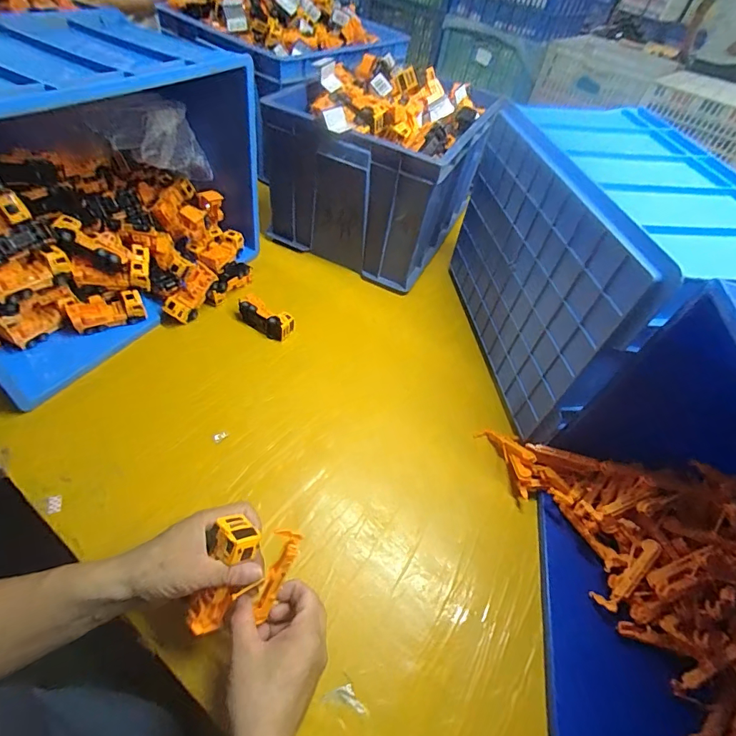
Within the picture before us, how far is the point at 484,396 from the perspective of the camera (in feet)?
2.336

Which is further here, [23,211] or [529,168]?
[529,168]

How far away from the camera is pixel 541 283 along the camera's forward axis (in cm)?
58.5

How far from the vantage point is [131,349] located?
652mm

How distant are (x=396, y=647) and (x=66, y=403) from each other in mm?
534

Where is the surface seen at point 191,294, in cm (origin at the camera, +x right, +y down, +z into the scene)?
(-29.8, -12.4, 68.9)

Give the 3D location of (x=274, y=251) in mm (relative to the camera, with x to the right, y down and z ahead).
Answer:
(-207, -256, 899)

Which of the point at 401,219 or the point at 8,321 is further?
the point at 401,219

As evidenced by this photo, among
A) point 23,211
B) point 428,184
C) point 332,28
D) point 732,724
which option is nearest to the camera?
point 732,724

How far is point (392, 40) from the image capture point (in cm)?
109.0

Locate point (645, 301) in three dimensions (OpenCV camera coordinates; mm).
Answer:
(284, -68, 418)

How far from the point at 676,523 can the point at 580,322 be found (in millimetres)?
286

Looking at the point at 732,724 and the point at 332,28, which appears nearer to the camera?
the point at 732,724

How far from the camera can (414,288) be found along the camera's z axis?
2.884 ft

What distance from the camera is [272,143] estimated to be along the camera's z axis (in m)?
0.768

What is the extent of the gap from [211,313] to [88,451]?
0.301 metres

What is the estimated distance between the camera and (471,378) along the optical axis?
2.424 feet

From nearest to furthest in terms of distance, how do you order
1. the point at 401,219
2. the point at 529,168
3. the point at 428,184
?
the point at 529,168, the point at 428,184, the point at 401,219

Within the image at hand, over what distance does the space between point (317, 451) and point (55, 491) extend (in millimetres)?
320

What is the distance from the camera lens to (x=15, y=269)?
0.535 meters

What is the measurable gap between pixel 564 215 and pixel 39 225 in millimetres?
696

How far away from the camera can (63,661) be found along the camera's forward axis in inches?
18.55

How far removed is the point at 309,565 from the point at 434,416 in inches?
11.66
